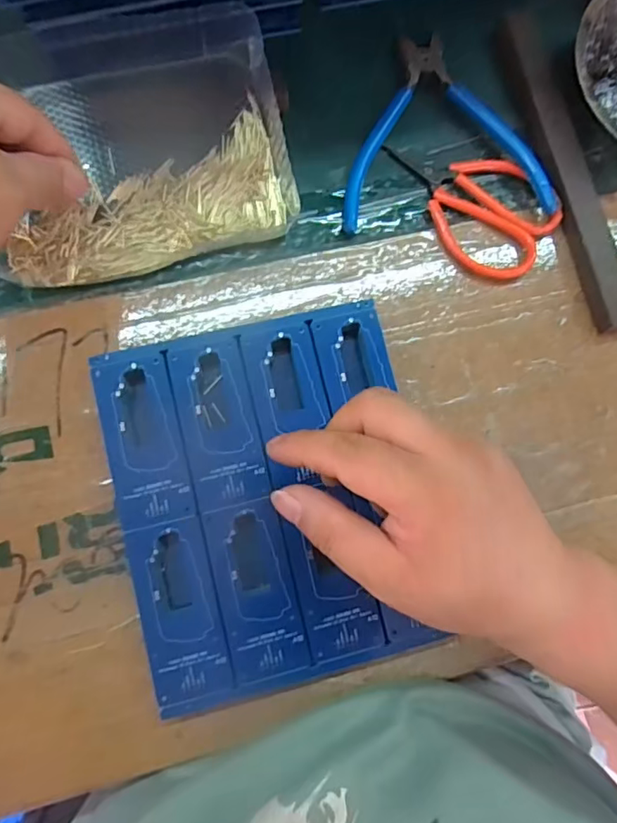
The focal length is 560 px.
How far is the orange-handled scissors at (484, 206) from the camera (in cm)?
35.0
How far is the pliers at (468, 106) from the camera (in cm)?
35.3
